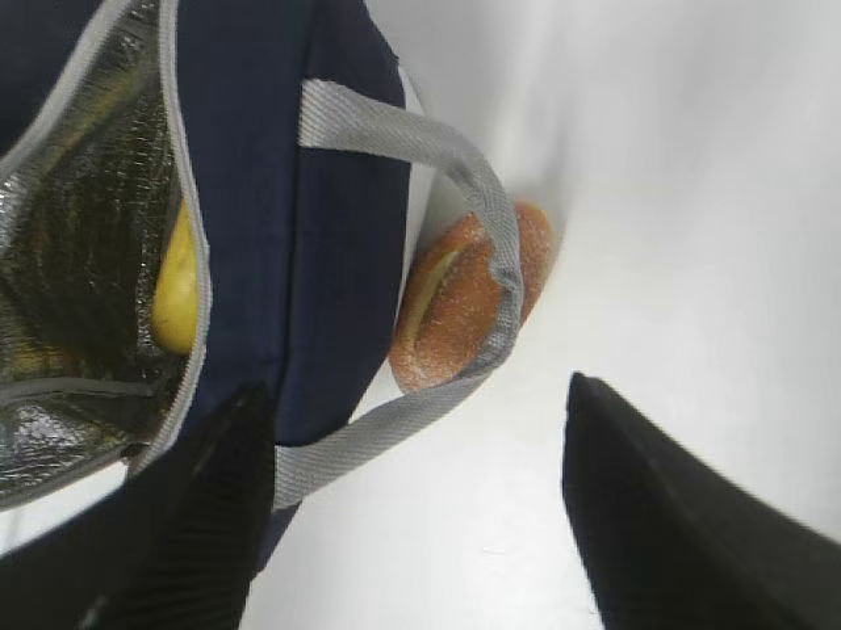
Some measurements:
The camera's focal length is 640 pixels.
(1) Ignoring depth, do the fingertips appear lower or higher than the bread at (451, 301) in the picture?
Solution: lower
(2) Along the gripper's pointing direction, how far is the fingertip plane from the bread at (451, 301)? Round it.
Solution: approximately 6 inches
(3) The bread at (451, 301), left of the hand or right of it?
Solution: right
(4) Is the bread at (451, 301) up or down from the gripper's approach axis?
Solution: down
